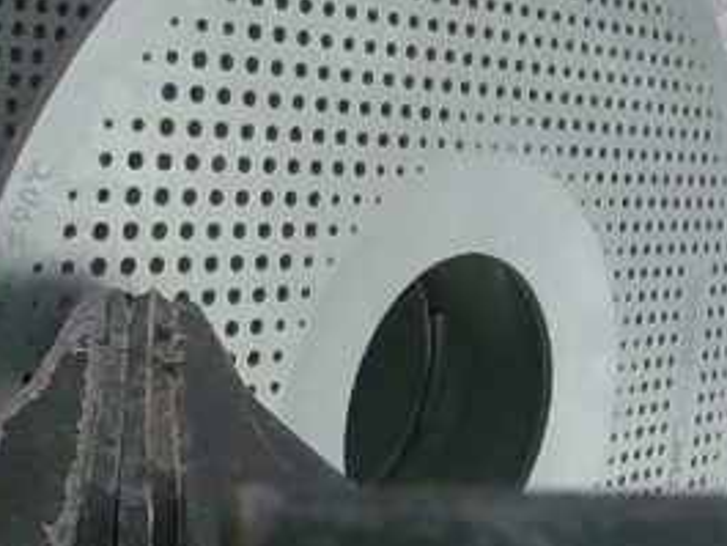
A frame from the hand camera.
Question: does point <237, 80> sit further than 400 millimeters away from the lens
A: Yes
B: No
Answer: B

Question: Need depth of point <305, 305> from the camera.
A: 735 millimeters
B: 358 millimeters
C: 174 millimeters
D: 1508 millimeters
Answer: C

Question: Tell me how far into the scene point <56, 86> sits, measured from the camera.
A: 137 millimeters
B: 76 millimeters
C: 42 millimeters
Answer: A

